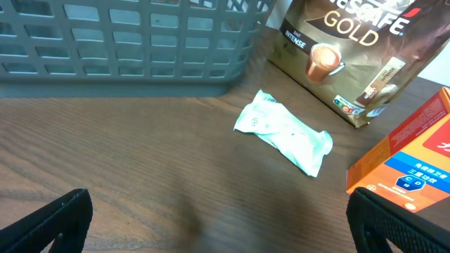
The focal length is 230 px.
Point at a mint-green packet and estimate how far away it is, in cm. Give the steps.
Pixel: (285, 137)
Edge pixels: (244, 107), (323, 156)
Span in the image = √((323 - 244)² + (156 - 107)²) = 93 px
Real span ≈ 11.7 cm
Distance from the camera = focal length × real span / span in the image = 230 × 11.7 / 93 = 28.9 cm
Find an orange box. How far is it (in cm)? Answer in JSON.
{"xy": [415, 161], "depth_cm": 21.5}
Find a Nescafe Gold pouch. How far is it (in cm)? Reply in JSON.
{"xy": [351, 48], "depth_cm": 32.9}
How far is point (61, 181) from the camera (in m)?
0.22
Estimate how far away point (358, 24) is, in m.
0.32
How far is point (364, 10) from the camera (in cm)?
31.8
